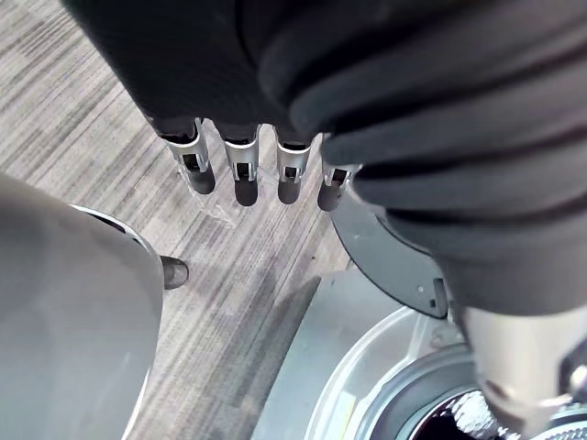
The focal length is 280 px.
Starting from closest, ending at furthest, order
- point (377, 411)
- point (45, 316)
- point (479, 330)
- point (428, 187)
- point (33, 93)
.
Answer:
point (428, 187) < point (479, 330) < point (45, 316) < point (377, 411) < point (33, 93)

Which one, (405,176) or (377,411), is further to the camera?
(377,411)

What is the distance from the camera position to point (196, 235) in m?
0.597

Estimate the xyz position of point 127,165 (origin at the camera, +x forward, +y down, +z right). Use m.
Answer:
(0.573, -0.131, -0.357)

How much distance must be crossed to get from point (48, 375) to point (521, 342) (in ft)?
0.667

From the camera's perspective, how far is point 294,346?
2.064ft

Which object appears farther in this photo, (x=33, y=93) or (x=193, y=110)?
(x=33, y=93)

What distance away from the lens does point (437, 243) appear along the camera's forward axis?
0.079 m

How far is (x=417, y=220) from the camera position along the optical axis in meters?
0.080

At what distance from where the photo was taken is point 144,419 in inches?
20.58

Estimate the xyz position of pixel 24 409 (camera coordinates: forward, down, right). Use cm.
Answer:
(12.2, 8.1, -12.4)

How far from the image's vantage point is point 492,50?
4.5 cm

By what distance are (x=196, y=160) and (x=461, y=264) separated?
13.5cm

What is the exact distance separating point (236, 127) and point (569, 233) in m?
0.125

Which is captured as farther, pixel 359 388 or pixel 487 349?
pixel 359 388

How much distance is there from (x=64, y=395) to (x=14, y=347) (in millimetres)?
37

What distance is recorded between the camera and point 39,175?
0.524 meters

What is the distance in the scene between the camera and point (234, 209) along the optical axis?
633mm

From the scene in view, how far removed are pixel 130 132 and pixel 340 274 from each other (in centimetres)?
54.1

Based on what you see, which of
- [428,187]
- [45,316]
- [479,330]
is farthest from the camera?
[45,316]

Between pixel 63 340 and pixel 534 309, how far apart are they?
0.665ft

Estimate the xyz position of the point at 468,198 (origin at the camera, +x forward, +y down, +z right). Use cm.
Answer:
(6.5, -0.7, 3.9)

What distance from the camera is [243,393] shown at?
1.948ft
